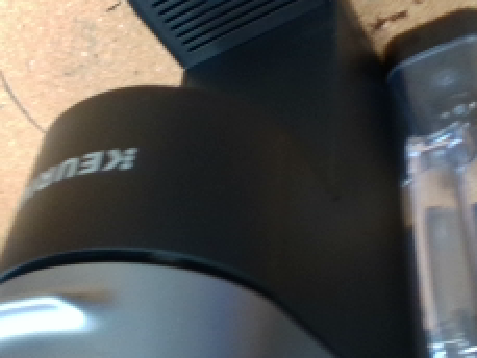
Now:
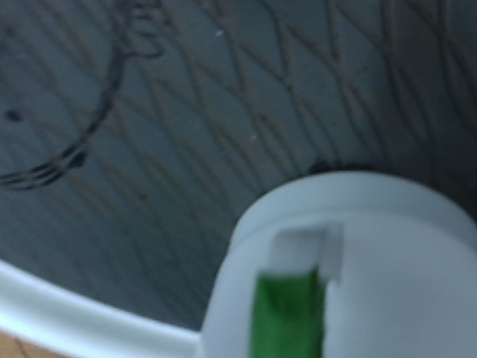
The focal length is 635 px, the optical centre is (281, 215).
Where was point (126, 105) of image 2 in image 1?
out of view
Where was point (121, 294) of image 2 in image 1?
out of view
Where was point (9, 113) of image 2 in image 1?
out of view
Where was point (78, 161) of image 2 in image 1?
out of view
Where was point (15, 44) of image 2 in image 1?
out of view
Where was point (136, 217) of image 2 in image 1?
out of view
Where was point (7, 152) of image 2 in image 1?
out of view
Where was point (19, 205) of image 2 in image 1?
out of view
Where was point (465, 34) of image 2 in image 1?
out of view
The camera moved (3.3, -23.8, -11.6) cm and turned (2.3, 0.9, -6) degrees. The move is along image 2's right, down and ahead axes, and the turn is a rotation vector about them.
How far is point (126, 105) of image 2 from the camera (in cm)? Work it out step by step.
Same point in image 1: out of view, so can't triangulate
Estimated depth ~ 13.4 cm
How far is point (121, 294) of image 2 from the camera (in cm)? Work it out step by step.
Same point in image 1: out of view, so can't triangulate
Estimated depth ~ 18.4 cm
